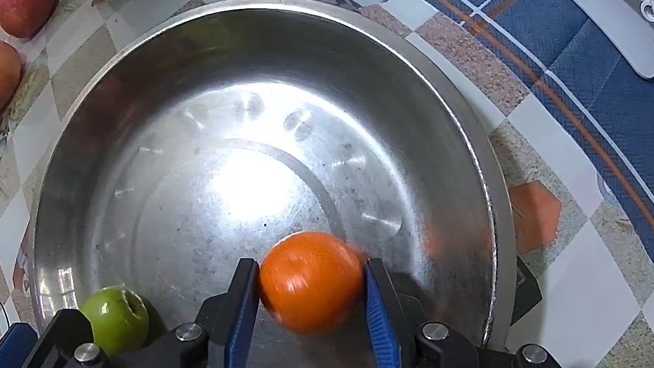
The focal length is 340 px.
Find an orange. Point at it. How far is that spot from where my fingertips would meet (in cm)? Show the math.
Where the fingertips would meet: pixel (310, 275), depth ≈ 12.9 cm
Orange: pixel (310, 274), depth ≈ 10.6 cm
Forward = object depth − fingertip depth = 10.6 − 12.9 = -2.3 cm
Right of the fingertips ≈ 0.0 cm
Down from the fingertips ≈ -0.7 cm
Distance = √(forward² + right² + down²) = √((-2.3)² + 0.0² + (-0.7)²) = 2.4 cm
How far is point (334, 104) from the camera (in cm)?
15.2
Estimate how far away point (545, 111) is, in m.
0.130
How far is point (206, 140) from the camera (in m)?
0.168
